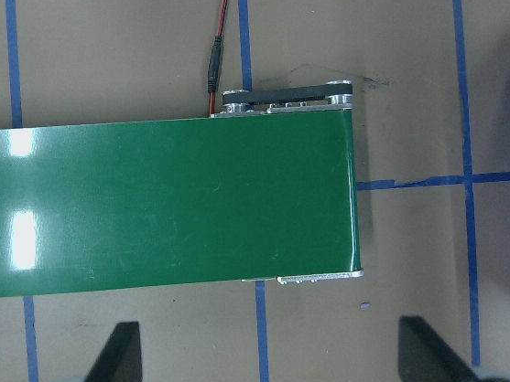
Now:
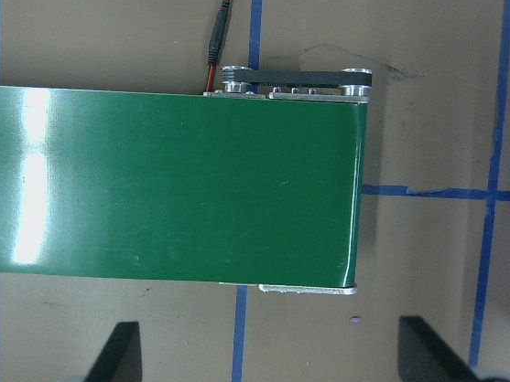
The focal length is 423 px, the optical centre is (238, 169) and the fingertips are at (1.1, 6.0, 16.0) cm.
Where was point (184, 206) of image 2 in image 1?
[198, 215]
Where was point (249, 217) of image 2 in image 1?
[259, 218]
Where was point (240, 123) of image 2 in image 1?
[243, 138]
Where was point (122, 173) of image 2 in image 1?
[133, 193]
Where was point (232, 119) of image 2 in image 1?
[236, 134]
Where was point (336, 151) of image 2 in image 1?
[329, 152]
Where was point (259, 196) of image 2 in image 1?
[265, 199]
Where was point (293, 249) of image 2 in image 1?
[303, 241]
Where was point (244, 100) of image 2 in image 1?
[243, 117]
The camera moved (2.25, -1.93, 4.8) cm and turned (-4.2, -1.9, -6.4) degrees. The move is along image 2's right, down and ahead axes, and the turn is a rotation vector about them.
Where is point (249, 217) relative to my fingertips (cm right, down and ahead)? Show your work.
Match in image 1: (259, 218)
Lens distortion: small
Corrected for the turn = (259, 218) rotated by (4.2, 1.9, 6.4) degrees = (269, 190)
Disparity in y = 190 − 217 = -27 px
Pixels from centre = 190 − 169 = 21 px
Depth = (focal length × move down − pixels from centre × move ahead) ÷ disparity = (423 × (-1.93) − 21 × 4.8) ÷ (-27) = (-816.39 − 100.8) ÷ (-27) = -917.19 ÷ (-27) = 34.0 cm
Right of the camera = (x − centre x) × depth ÷ focal length = (249 − 238) × 34.0 ÷ 423 = 0.9 cm
Down from the camera = (y − centre y) × depth ÷ focal length = (217 − 169) × 34.0 ÷ 423 = 3.9 cm
From the fingertips = (right, down, depth) − fingertips = (0.9, 3.9, 34.0) − (1.1, 6.0, 16.0) = (-0.2, -2.1, 18.0) cm
Is that point where the fingertips would close? no
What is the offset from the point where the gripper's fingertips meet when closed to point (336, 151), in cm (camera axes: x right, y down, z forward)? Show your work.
Match in image 1: (329, 152)
Lens distortion: small
Corrected for the turn = (329, 152) rotated by (4.2, 1.9, 6.4) degrees = (347, 132)
Disparity in y = 132 − 151 = -19 px
Pixels from centre = 132 − 169 = -37 px
Depth = (focal length × move down − pixels from centre × move ahead) ÷ disparity = (423 × (-1.93) − (-37) × 4.8) ÷ (-19) = (-816.39 − (-177.6)) ÷ (-19) = -638.79 ÷ (-19) = 33.6 cm
Right of the camera = (x − centre x) × depth ÷ focal length = (336 − 238) × 33.6 ÷ 423 = 7.8 cm
Down from the camera = (y − centre y) × depth ÷ focal length = (151 − 169) × 33.6 ÷ 423 = -1.4 cm
From the fingertips = (right, down, depth) − fingertips = (7.8, -1.4, 33.6) − (1.1, 6.0, 16.0) = (6.7, -7.4, 17.6) cm
Is that point where the fingertips would close? no
